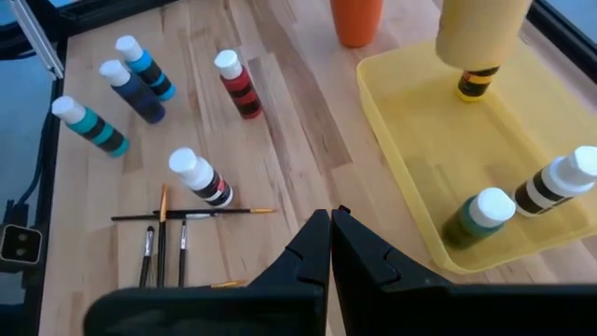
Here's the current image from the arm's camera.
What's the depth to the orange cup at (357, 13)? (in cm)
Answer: approximately 40 cm
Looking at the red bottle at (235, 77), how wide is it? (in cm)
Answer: approximately 3 cm
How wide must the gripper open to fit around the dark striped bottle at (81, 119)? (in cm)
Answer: approximately 3 cm
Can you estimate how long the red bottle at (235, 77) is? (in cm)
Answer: approximately 10 cm
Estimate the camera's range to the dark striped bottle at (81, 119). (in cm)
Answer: approximately 37 cm
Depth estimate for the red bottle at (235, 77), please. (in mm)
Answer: approximately 361 mm
